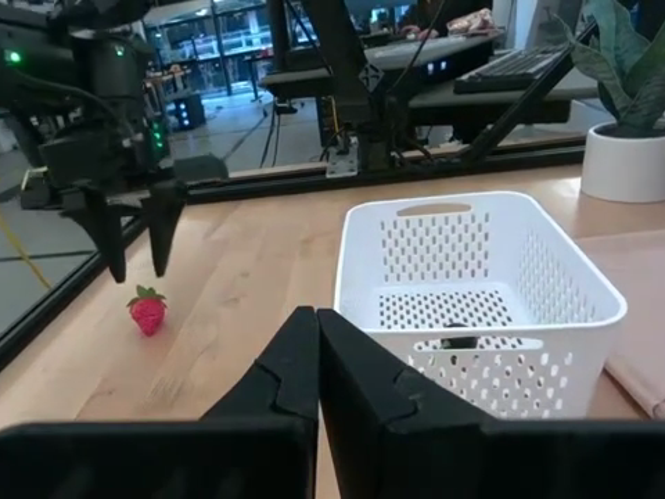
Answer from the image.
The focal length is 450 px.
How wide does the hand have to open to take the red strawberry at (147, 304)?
Close to 33 mm.
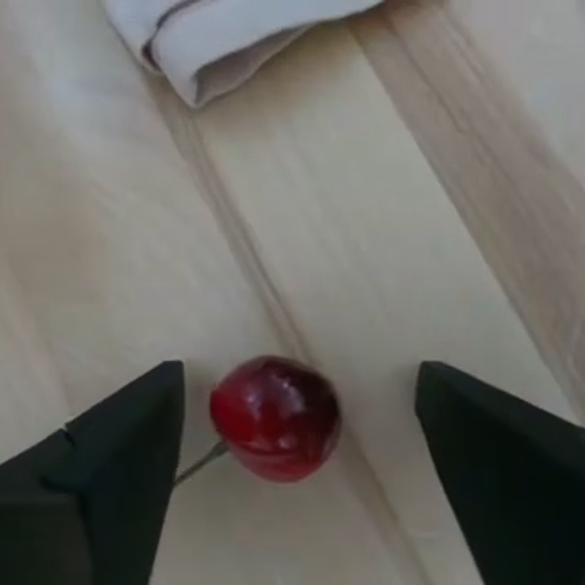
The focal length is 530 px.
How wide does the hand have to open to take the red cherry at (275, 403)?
Close to 24 mm.
